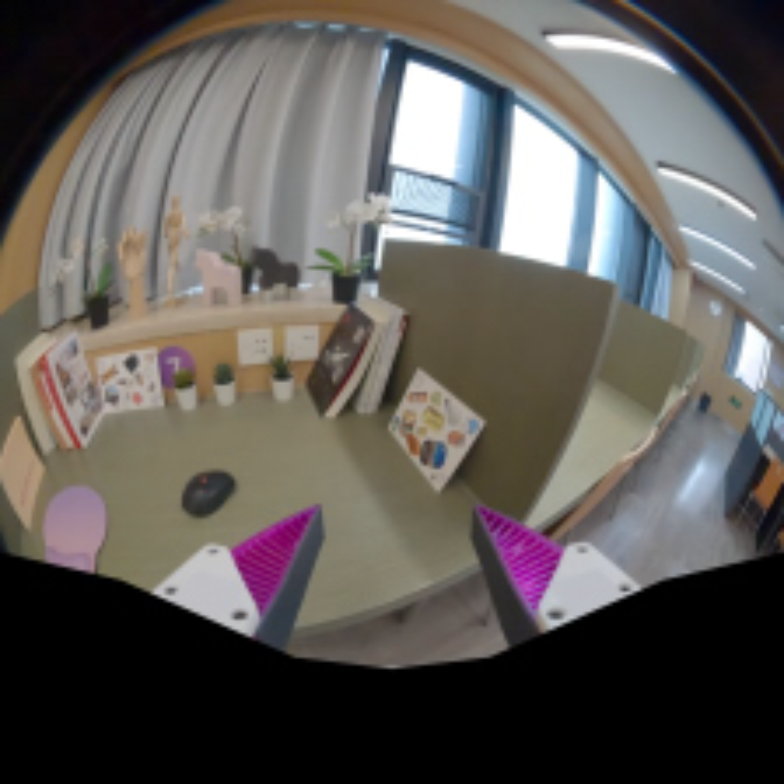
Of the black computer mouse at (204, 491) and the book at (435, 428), the book is taller.
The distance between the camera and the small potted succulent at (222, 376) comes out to 25.6 in.
